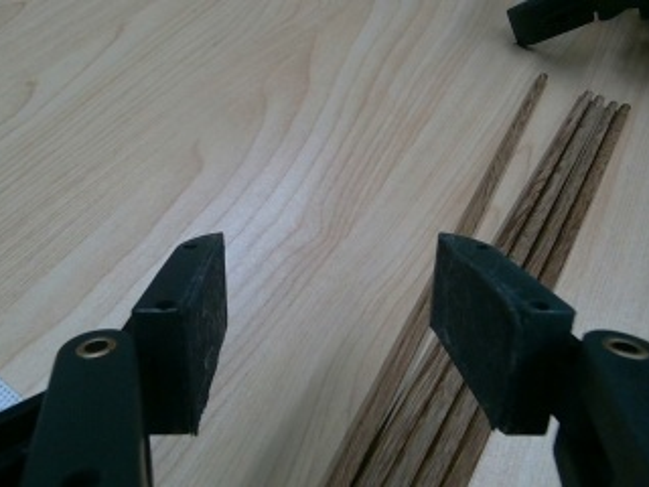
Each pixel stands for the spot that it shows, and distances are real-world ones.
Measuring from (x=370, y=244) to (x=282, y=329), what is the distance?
52mm

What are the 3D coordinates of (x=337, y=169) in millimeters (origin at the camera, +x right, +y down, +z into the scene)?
(6, -34, 203)

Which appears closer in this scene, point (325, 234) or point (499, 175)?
point (325, 234)

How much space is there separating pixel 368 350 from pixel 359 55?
17.0cm

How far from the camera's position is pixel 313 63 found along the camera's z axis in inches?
9.49

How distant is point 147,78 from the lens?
0.723 feet

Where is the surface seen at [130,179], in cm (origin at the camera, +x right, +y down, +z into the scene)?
(-8.5, -2.8, 18.6)

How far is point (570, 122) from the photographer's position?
23.6cm

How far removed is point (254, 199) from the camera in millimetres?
188

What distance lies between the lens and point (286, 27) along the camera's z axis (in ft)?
0.84

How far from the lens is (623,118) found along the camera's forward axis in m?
0.24

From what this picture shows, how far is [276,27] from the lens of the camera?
10.08 inches

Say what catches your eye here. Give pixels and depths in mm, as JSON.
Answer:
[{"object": "chopsticks", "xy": [532, 216], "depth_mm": 198}]

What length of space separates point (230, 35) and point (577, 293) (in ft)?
0.71

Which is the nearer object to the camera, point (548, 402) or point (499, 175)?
point (548, 402)

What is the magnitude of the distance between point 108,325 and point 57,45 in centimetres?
17.1

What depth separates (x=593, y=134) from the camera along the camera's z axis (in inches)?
9.17

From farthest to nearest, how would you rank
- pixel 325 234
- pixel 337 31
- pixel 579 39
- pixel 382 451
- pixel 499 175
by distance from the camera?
1. pixel 579 39
2. pixel 337 31
3. pixel 499 175
4. pixel 325 234
5. pixel 382 451
